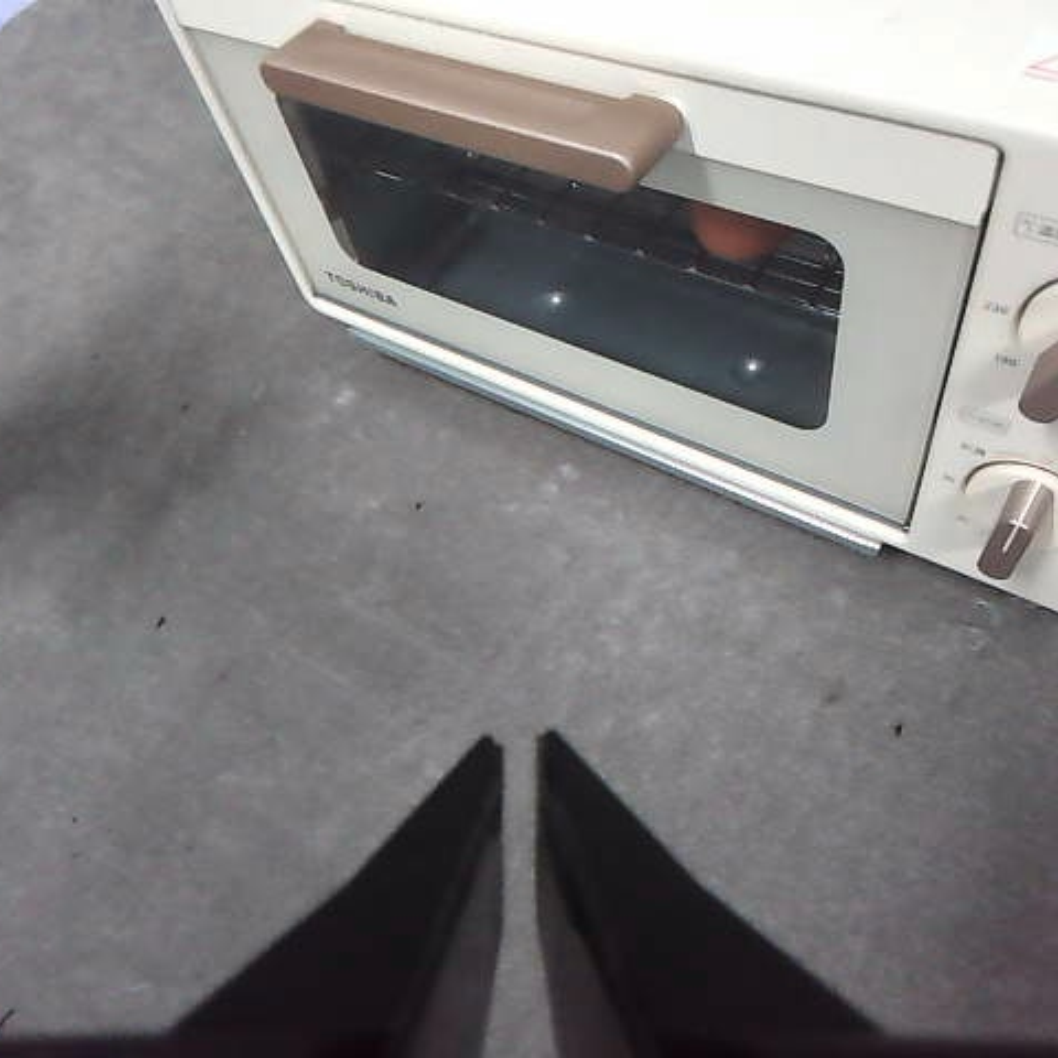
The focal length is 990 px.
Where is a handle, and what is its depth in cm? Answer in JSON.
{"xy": [587, 137], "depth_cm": 26.4}
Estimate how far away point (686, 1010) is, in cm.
6.8
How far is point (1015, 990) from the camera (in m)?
0.304
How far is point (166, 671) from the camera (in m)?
0.420
